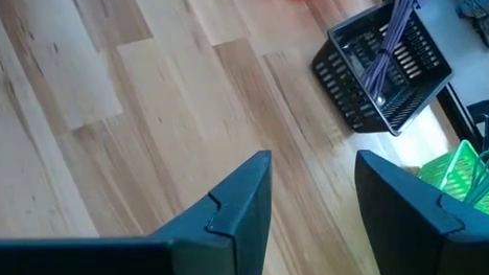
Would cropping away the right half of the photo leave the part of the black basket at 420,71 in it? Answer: no
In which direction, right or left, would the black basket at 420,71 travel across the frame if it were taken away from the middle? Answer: right
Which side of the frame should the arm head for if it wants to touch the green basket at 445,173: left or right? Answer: right
